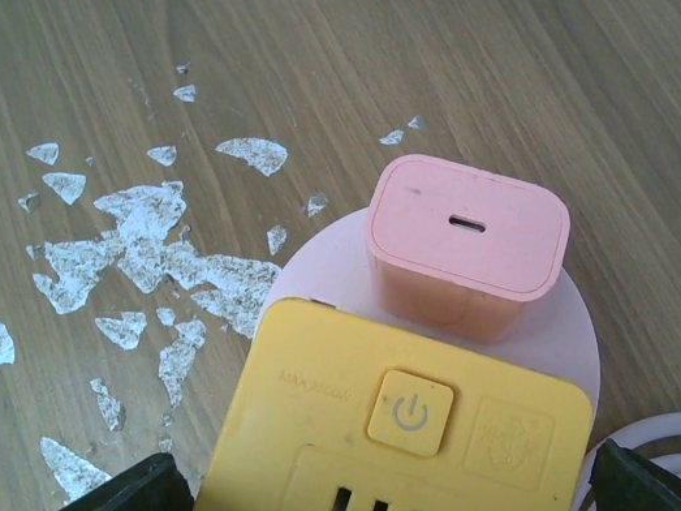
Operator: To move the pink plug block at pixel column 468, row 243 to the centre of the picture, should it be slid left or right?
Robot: Left
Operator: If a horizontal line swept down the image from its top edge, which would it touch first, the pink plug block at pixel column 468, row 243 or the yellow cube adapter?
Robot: The pink plug block
